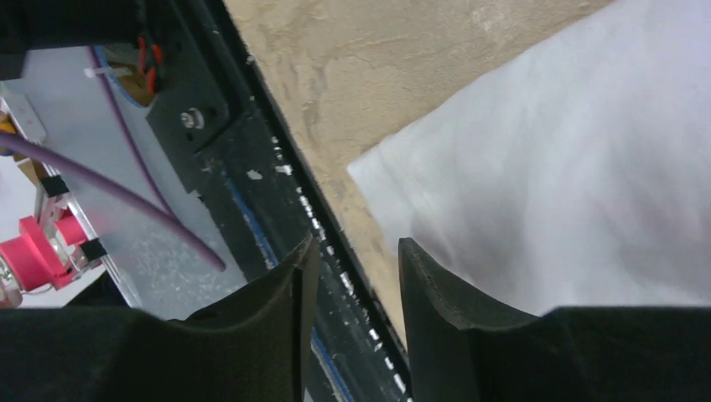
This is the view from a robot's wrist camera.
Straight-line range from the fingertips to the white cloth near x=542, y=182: 7.2 cm.
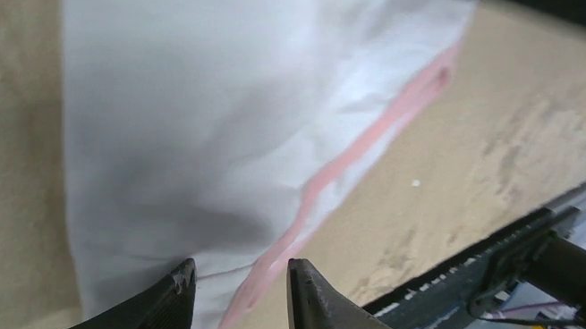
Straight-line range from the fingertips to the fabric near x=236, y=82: 6.8 cm.
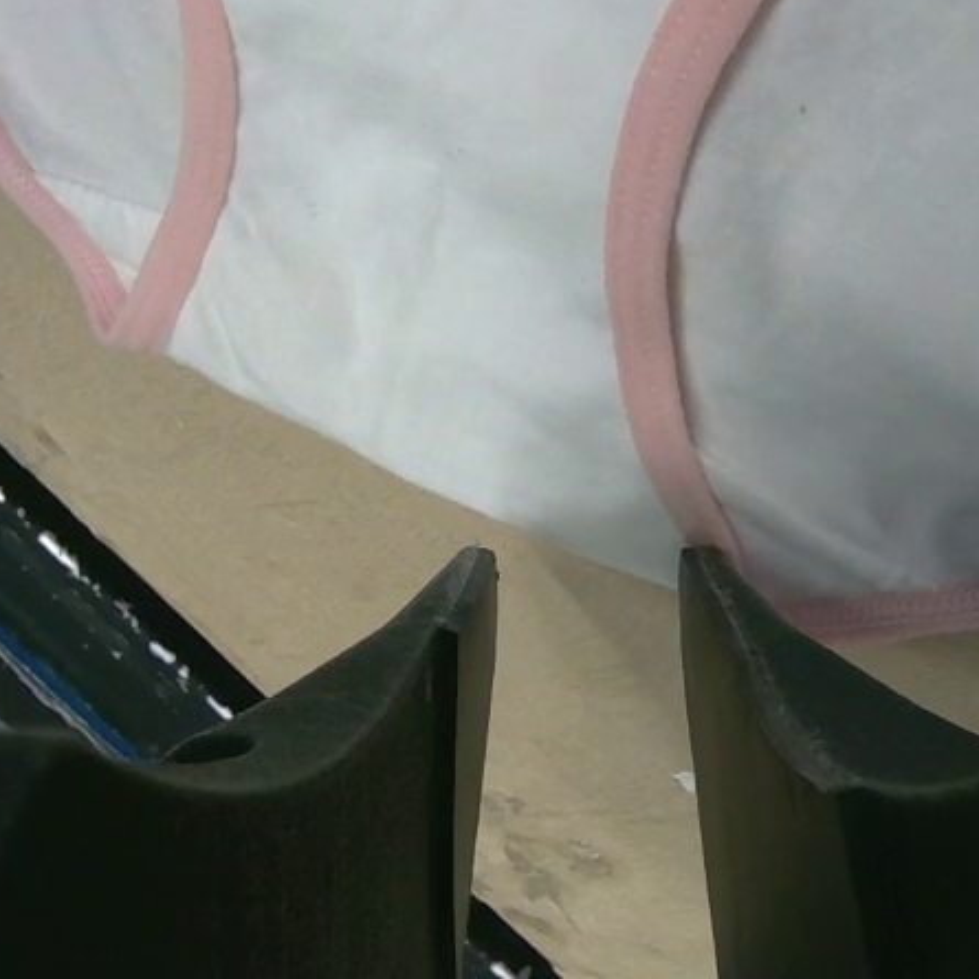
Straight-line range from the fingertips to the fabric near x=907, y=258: 6.7 cm.
